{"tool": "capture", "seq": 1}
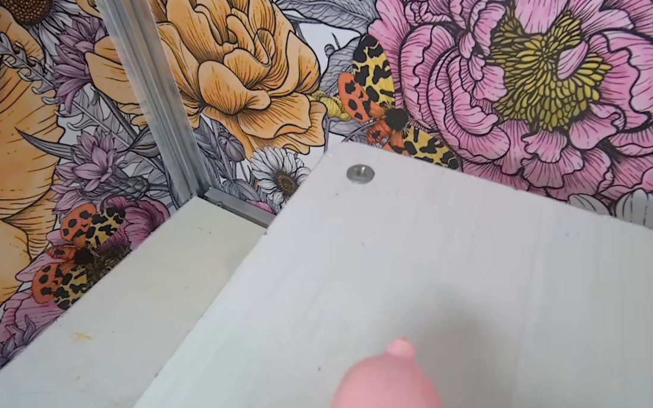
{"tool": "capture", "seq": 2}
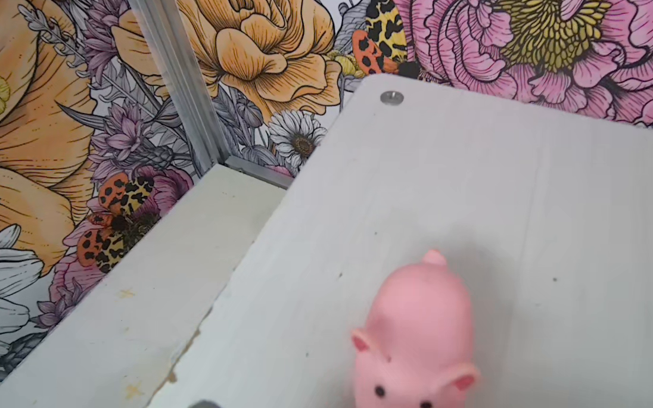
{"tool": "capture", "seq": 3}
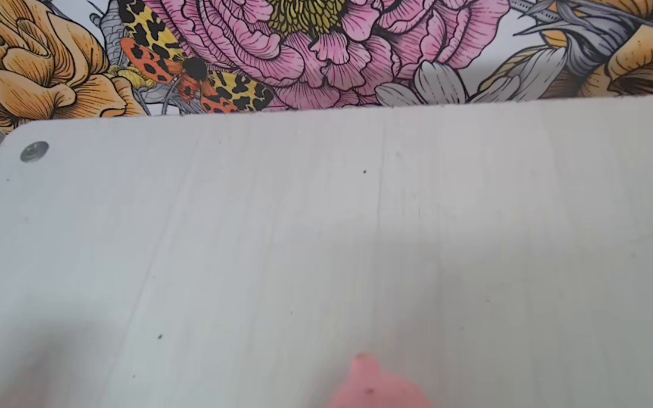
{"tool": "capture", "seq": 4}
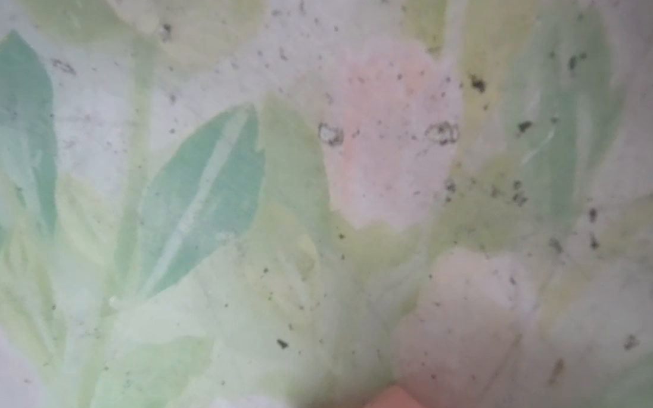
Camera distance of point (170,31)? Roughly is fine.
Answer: About 4 in
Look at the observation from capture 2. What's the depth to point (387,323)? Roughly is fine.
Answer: About 4 in
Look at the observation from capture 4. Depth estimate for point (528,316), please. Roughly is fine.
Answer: About 3 in
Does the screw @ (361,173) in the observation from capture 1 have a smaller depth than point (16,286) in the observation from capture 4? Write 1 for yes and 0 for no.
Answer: 0
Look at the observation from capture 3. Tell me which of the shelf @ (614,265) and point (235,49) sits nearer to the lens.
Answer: The shelf @ (614,265)
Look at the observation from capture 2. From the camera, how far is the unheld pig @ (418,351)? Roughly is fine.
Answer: About 4 in
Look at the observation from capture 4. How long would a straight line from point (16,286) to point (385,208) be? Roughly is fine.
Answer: About 4 in
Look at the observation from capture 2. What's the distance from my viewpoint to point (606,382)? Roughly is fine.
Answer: About 4 in
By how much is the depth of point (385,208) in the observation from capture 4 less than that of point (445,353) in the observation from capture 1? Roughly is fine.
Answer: 1 in
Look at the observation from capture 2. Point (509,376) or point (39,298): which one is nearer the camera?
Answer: Point (509,376)
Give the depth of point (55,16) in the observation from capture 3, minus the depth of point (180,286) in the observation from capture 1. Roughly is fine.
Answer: -5 in
